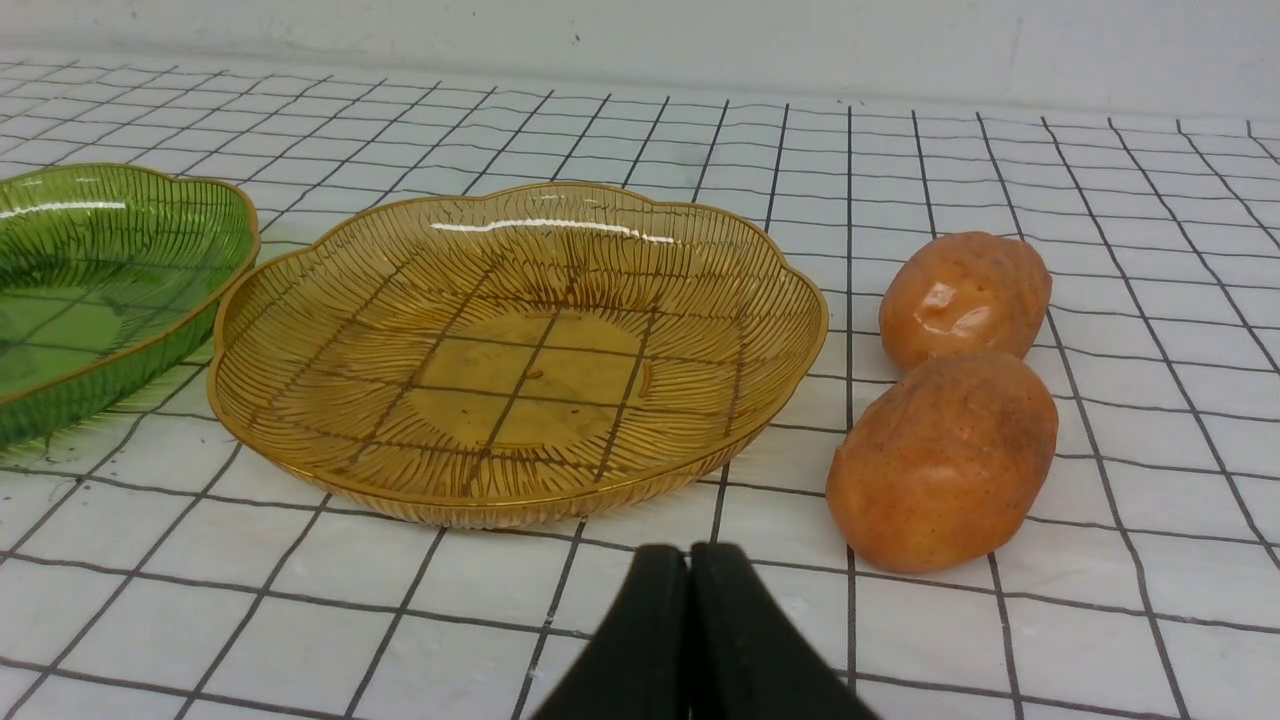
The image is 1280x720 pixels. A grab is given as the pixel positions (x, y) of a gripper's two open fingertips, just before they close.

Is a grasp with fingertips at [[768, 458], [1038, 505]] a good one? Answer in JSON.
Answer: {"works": false, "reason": "slips"}

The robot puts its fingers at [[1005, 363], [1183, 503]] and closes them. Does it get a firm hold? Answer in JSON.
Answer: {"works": false, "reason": "misses"}

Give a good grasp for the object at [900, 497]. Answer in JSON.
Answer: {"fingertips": [[819, 430], [1073, 475]]}

